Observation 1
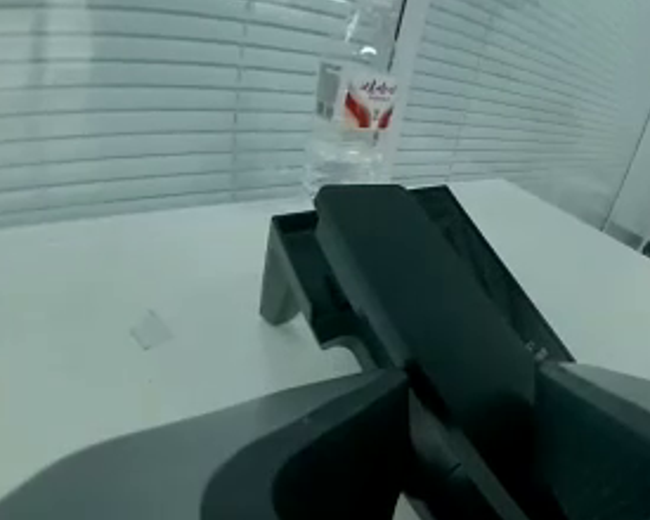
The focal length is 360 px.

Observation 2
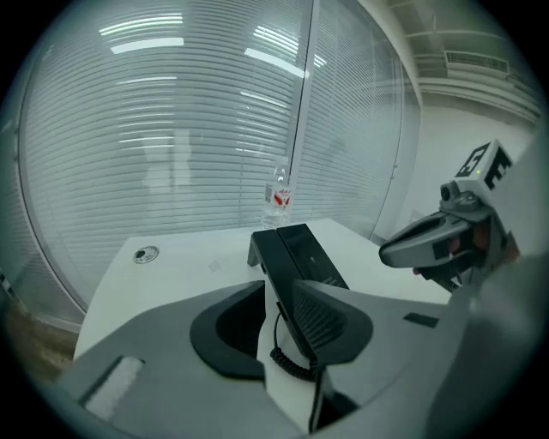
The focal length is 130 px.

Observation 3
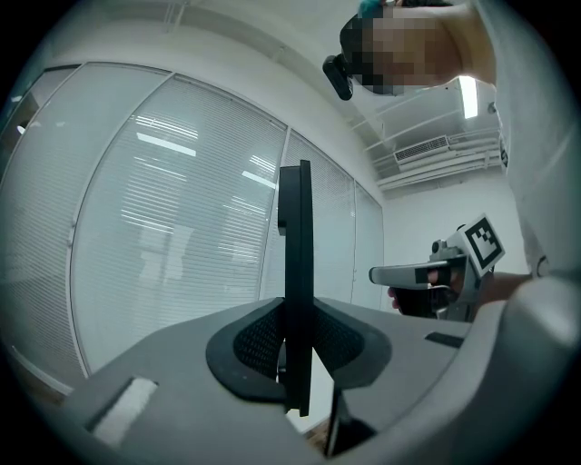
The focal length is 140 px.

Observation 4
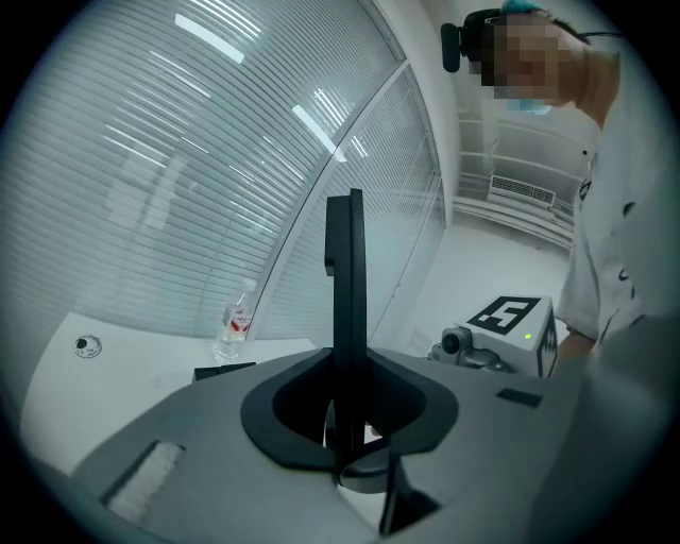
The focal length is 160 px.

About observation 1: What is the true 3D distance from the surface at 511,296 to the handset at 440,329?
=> Roughly 10.3 cm in a straight line.
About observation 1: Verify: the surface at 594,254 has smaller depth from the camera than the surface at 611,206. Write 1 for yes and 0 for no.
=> 1
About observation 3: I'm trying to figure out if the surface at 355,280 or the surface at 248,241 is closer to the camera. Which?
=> The surface at 248,241.
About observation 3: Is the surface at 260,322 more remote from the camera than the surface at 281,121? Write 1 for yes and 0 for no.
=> 0
